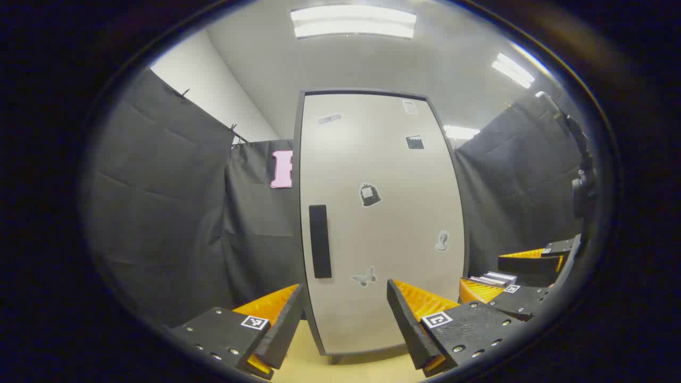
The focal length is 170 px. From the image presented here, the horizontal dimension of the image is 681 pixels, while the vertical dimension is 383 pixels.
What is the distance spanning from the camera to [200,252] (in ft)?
2.126

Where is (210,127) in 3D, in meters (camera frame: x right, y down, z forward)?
(-0.912, -0.518, 0.862)

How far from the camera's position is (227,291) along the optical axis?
2.323 feet

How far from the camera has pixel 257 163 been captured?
3.685 feet

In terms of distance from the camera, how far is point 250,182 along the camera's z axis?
41.63 inches

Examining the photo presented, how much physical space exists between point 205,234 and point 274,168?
68.8 cm

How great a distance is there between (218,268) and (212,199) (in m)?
0.488

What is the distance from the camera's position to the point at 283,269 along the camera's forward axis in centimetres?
86.6

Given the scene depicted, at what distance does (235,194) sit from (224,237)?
1.090 feet

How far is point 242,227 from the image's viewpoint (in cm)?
92.8

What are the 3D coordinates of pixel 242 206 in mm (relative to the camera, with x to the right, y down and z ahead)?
(-634, 102, 980)

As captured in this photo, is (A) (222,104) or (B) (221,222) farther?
(A) (222,104)

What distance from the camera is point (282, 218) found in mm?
986

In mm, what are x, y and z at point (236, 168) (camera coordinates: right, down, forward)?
(-757, -201, 1077)

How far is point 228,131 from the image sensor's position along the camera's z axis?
1077mm

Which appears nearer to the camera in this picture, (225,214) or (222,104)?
(225,214)

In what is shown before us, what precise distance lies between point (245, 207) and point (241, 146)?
1.900ft

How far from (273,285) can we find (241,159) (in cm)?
102.2

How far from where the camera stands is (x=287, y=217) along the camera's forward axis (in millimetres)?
992

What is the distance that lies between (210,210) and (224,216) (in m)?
0.124

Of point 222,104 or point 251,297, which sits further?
point 222,104
